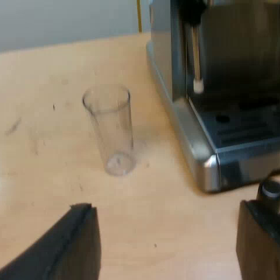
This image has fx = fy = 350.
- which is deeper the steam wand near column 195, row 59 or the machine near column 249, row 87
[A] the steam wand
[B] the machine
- B
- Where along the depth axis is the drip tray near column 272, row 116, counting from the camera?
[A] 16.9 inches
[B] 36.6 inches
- A
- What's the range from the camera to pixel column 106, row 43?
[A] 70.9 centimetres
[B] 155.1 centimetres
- A
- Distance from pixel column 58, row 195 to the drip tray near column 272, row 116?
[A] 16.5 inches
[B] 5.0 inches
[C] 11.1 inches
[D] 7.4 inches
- C
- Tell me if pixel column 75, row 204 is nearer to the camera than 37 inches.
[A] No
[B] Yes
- B
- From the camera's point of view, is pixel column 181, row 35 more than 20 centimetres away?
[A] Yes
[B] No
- A
